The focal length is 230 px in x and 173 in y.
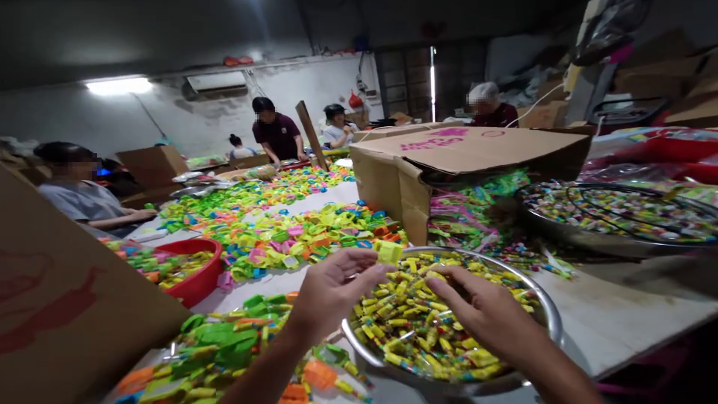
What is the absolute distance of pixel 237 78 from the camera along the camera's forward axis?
400.8 cm

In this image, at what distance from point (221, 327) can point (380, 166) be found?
0.603m

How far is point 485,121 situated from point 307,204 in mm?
1675

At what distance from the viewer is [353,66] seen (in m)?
4.778

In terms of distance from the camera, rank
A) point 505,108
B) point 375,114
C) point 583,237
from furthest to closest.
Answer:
point 375,114, point 505,108, point 583,237

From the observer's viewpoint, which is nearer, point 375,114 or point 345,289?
point 345,289

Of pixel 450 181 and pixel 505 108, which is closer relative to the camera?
pixel 450 181

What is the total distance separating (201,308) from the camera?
0.567m

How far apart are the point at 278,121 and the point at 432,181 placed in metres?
1.984

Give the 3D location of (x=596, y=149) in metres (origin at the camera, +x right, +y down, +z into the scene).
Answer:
(0.902, -0.263, 0.920)

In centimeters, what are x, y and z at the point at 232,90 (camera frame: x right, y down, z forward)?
(-217.0, -251.8, 422.0)

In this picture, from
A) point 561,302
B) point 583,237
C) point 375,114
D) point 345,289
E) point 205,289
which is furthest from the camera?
point 375,114

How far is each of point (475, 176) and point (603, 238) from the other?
0.382 metres

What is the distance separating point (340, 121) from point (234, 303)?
2594mm

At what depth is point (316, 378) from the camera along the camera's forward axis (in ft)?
1.105

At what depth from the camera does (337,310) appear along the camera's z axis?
21.8cm

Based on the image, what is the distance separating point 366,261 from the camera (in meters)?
0.277

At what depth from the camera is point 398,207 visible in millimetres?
733

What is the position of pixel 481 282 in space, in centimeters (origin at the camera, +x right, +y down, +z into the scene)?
(13.1, 11.4, 24.0)

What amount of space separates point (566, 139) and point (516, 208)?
281 mm

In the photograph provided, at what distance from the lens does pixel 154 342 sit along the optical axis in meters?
0.444

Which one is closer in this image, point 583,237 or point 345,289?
point 345,289

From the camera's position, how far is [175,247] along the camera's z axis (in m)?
0.746
